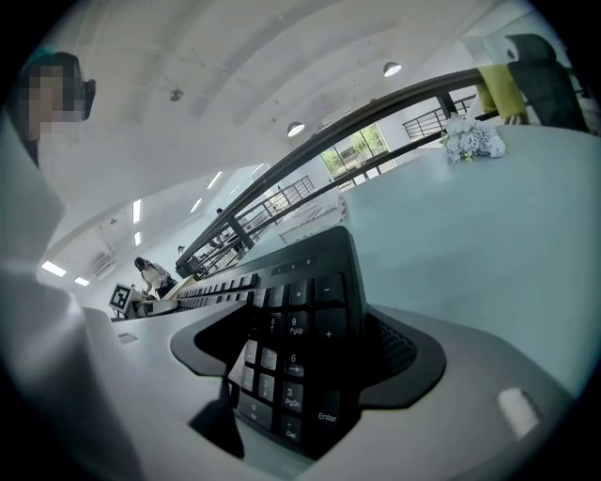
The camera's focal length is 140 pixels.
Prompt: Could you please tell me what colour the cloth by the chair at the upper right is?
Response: The cloth is yellow-green.

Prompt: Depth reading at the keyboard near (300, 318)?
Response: Depth: 0.084 m.

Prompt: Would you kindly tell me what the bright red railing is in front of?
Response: The railing is actually dark rather than bright red, and there are windows beyond it.

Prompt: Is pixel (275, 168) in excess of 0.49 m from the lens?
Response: yes

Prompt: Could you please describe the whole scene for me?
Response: This is a tilted, wide-angle view of a bright indoor space, with a gripper holding a computer keyboard over a pale surface. A bunch of flowers, a chair and a dark railing are visible beyond it, with windows further back. A person whose face is pixelated is at the upper left, and someone else is in the background.

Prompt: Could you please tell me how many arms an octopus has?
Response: An octopus has eight arms.

